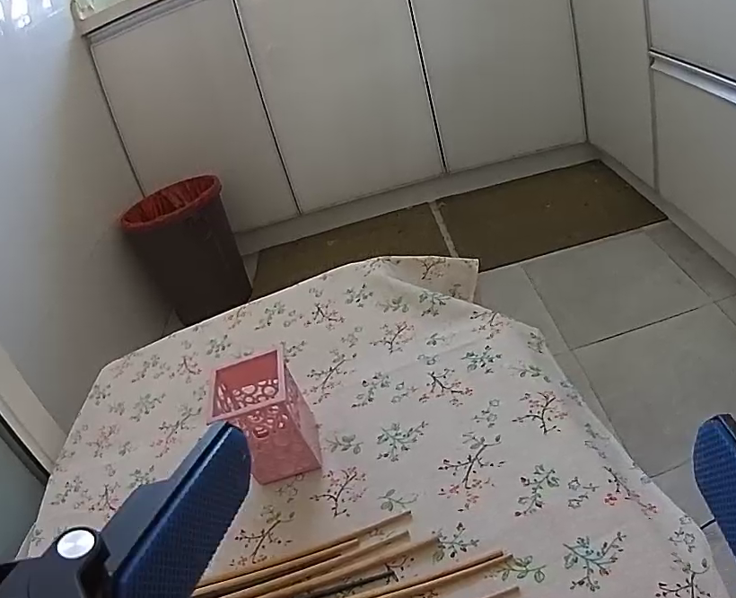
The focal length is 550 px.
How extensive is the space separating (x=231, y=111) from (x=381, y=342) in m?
0.898

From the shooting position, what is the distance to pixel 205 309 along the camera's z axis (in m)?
1.286

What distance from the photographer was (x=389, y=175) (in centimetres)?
142.4

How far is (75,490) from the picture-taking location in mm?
574

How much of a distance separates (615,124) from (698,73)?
1.393ft

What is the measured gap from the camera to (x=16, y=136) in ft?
2.839

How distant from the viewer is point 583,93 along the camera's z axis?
1298mm

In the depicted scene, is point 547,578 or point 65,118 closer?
point 547,578

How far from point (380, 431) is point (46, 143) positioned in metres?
0.915

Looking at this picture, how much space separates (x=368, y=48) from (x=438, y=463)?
105.4 cm

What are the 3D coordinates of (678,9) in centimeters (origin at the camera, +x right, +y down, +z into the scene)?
(50.7, -49.6, 73.5)

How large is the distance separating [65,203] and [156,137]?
37.7 centimetres

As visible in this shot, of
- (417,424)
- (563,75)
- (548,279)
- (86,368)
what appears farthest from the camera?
(563,75)

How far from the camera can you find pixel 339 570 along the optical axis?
409 millimetres

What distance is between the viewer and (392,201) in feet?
4.853

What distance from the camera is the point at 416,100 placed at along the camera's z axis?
4.282 ft

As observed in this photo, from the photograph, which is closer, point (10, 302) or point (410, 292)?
point (410, 292)

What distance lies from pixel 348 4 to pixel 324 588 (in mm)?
1189

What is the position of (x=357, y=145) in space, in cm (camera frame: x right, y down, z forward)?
(-3.3, -38.5, 136.9)

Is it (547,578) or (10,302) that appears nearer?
(547,578)

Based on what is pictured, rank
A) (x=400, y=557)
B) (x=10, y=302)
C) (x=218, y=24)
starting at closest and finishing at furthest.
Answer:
(x=400, y=557) < (x=10, y=302) < (x=218, y=24)

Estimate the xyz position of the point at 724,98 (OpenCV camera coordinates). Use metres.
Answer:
(0.552, -0.319, 0.697)

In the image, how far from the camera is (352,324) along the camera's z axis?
0.685m
